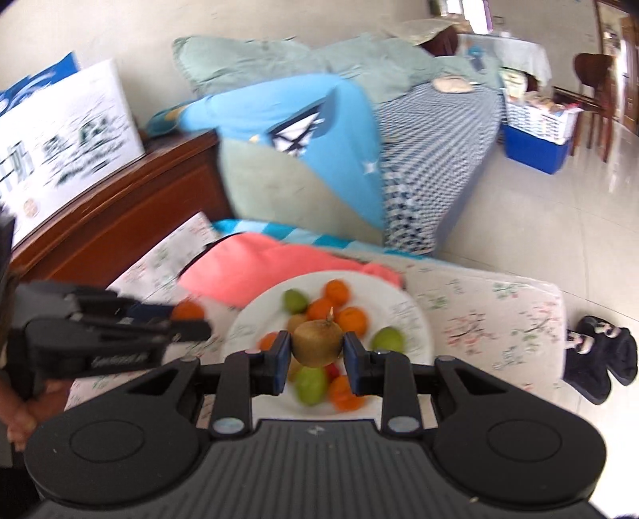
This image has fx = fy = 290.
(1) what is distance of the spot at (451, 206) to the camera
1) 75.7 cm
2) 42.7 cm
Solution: 1) 75.7 cm
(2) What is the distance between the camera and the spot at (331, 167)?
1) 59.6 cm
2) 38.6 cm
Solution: 2) 38.6 cm
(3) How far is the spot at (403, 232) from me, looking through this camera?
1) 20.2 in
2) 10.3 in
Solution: 1) 20.2 in
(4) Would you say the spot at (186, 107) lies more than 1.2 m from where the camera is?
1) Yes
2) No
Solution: 2) No
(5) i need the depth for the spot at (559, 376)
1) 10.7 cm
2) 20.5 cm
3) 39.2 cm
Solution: 2) 20.5 cm
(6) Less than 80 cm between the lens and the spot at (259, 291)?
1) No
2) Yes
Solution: 2) Yes
